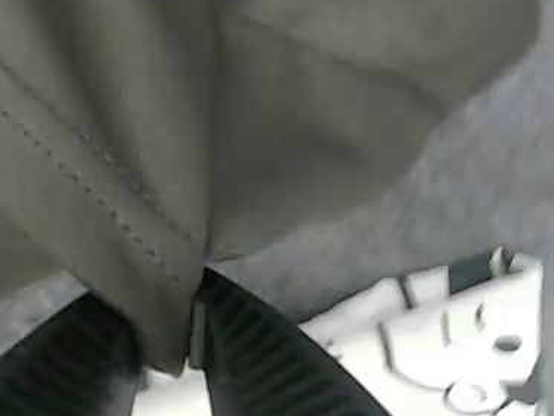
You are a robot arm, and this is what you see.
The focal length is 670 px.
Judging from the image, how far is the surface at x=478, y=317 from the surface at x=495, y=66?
94 millimetres
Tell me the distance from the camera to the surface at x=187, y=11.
193 millimetres
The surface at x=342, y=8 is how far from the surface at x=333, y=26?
6 millimetres
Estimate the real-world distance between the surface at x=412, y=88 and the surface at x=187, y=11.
77 millimetres
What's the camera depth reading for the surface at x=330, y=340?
252 millimetres
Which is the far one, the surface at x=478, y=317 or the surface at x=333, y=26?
The surface at x=478, y=317
